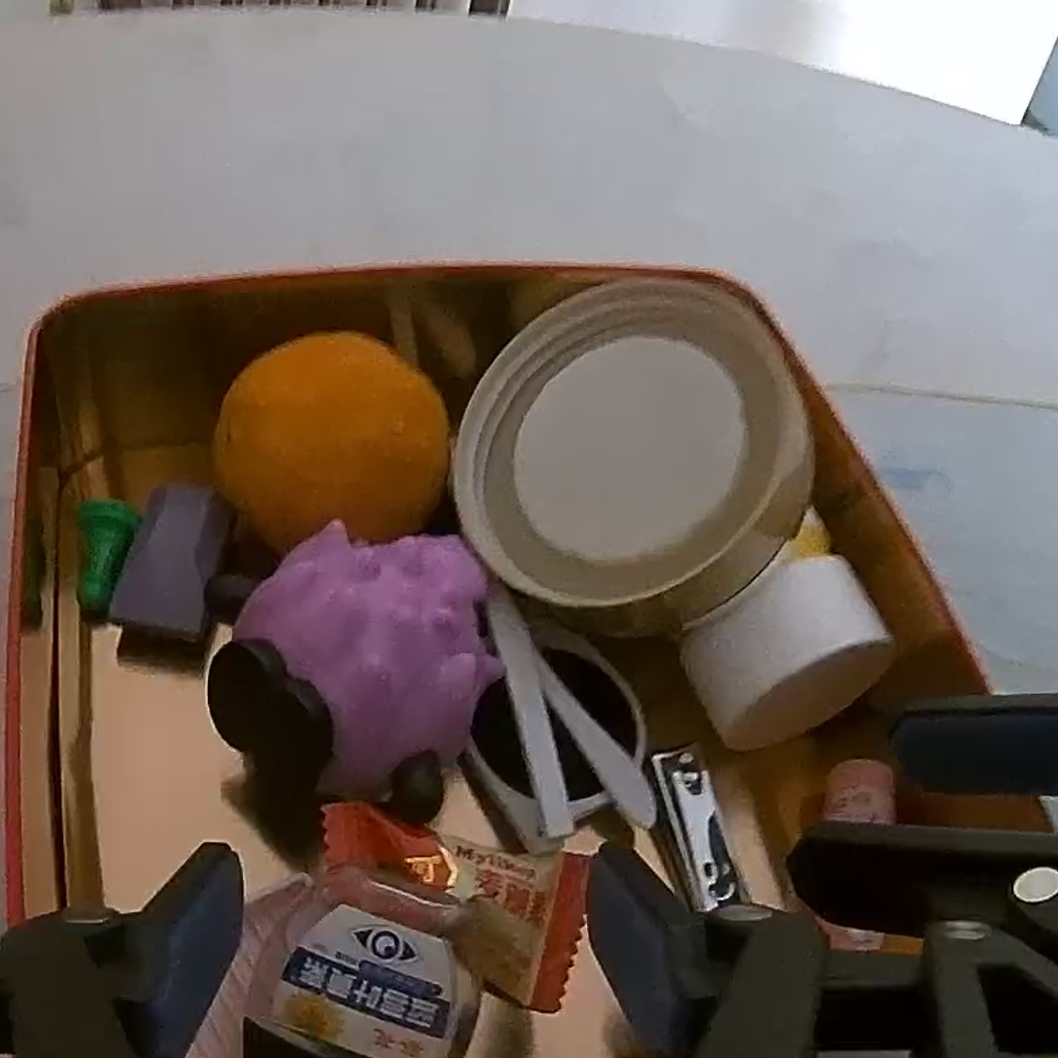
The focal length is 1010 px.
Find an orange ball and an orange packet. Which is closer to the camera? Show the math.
Orange ball: pixel (332, 428), depth: about 20.7 cm
Orange packet: pixel (520, 934), depth: about 18.3 cm
Depths: 18.3 < 20.7
Closer: orange packet
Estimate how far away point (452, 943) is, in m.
0.17
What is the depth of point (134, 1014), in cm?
8.7
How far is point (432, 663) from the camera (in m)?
0.18
